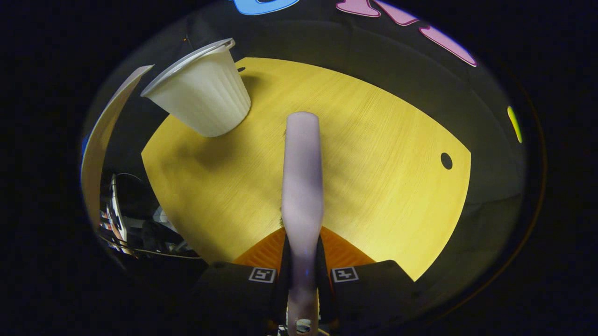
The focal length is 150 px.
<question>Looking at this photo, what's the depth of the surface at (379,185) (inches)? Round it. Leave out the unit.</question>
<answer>8</answer>
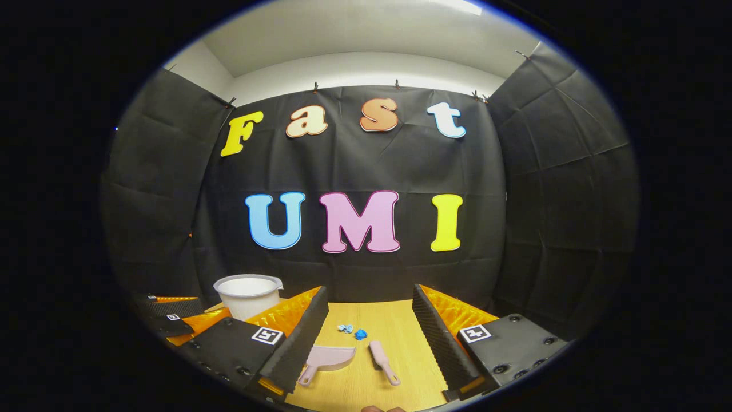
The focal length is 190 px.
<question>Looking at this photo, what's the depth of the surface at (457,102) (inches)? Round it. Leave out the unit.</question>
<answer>32</answer>
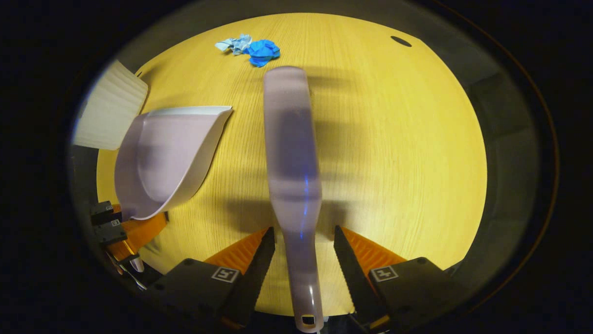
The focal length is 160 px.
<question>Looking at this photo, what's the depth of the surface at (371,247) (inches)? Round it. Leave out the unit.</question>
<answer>4</answer>
